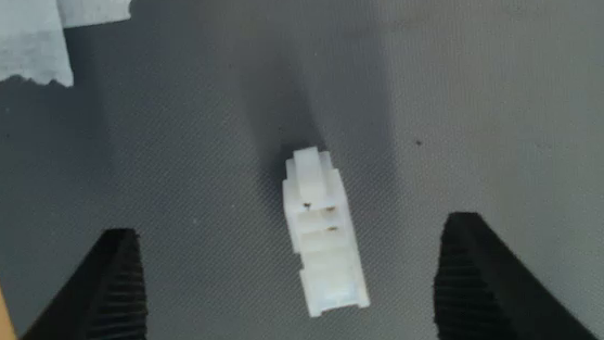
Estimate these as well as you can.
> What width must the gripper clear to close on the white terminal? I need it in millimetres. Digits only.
12
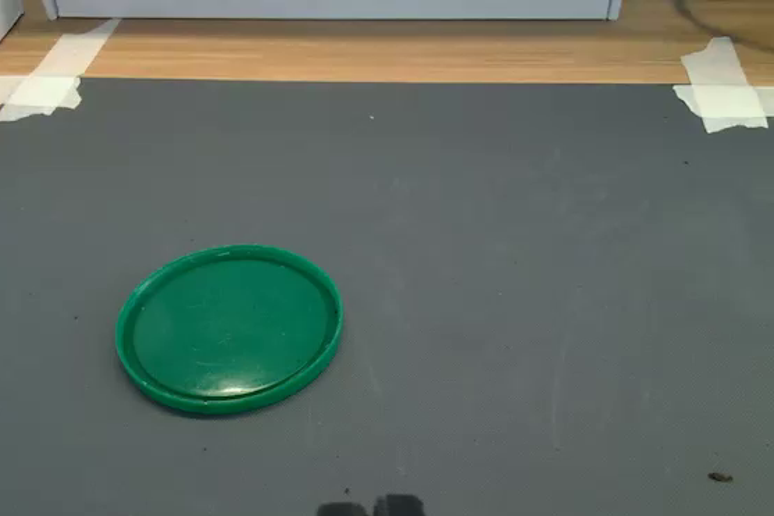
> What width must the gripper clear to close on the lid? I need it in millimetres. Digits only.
86
